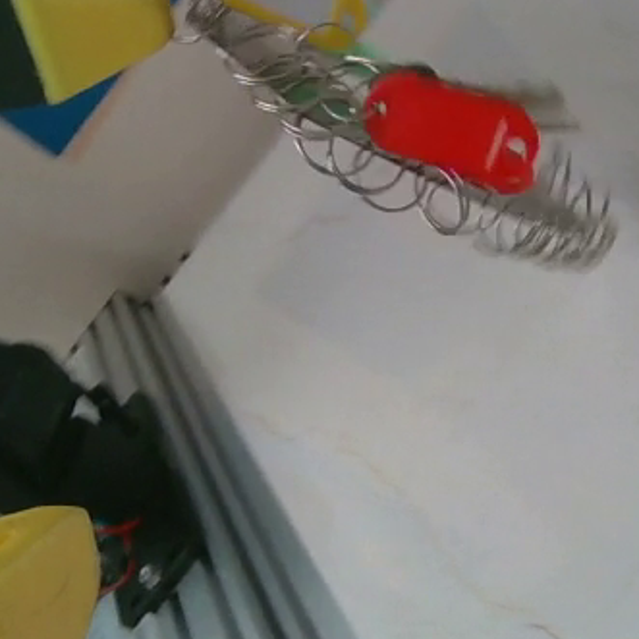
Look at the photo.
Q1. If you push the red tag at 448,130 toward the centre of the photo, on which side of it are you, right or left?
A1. Right.

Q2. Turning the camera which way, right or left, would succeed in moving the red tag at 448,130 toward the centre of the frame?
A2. Right.

